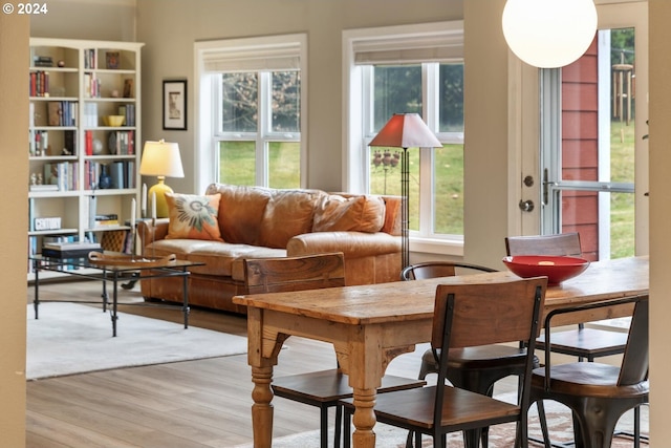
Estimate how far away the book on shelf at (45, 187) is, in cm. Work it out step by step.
Endpoints: (29, 188), (58, 187)
Physical size ~ 25.4 cm
Size in pixels = sqrt((58 - 29)**2 + (188 - 187)**2) = 29 px
Focal length ~ 1080 px
Distance = focal length * physical size / size in pixels = 1080 * 25.4 / 29 = 945.9 cm
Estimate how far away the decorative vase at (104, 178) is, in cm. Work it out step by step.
Endpoints: (104, 164), (104, 189)
Physical size ~ 22.8 cm
Size in pixels = 189 - 164 = 25 px
Distance = focal length * physical size / size in pixels = 1080 * 22.8 / 25 = 985.0 cm
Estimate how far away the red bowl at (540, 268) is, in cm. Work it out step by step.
Endpoints: (503, 262), (589, 264)
Physical size ~ 30.6 cm
Size in pixels = sqrt((589 - 503)**2 + (264 - 262)**2) = 86 px
Distance = focal length * physical size / size in pixels = 1080 * 30.6 / 86 = 384.3 cm
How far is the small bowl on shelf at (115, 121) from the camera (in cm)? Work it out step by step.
Endpoints: (103, 120), (125, 120)
Physical size ~ 20.4 cm
Size in pixels = 125 - 103 = 22 px
Distance = focal length * physical size / size in pixels = 1080 * 20.4 / 22 = 1001.5 cm
